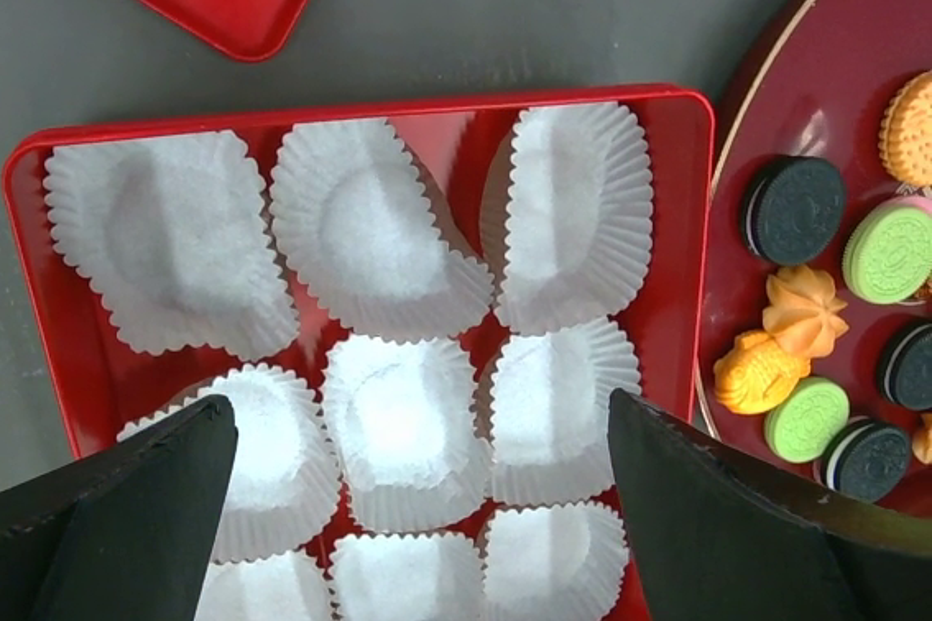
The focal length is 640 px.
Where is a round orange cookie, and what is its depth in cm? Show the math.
Location: (901, 143)
Edges: (905, 84), (905, 183)
Span in pixels = 183 - 84 = 99 px
Actual span ≈ 4.1 cm
Depth = focal length · actual span / span in pixels = 640 · 4.1 / 99 = 26.5 cm
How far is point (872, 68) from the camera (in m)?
0.269
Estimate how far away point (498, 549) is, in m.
0.297
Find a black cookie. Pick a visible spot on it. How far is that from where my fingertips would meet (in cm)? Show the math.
Where the fingertips would meet: pixel (418, 409), depth ≈ 14.9 cm
Black cookie: pixel (794, 197), depth ≈ 26.4 cm
Ahead = object depth - fingertip depth = 26.4 - 14.9 = 11.5 cm
Right of the fingertips ≈ 15.7 cm
Down from the fingertips ≈ -7.3 cm
Total distance = √(ahead² + right² + down²) = √(11.5² + 15.7² + (-7.3)²) = 20.8 cm
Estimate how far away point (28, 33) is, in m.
0.195
